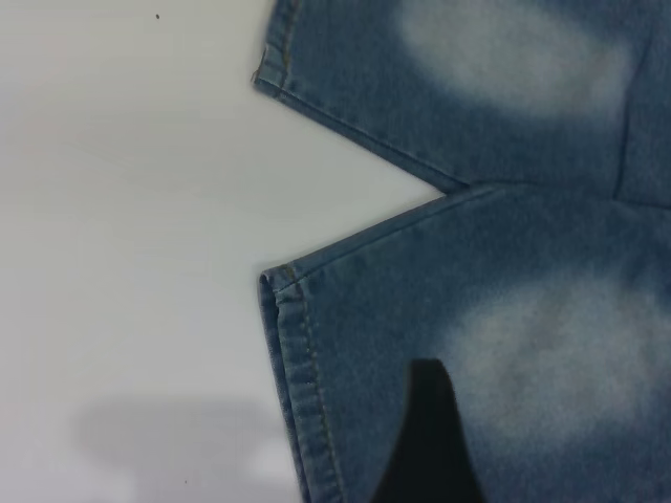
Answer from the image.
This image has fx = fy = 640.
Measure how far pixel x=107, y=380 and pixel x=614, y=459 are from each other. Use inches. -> 10.5
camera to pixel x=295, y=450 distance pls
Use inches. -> 11.8
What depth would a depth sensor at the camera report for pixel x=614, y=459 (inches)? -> 13.9
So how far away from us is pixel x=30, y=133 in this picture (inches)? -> 11.4
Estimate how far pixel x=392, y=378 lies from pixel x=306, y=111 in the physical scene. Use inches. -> 5.5
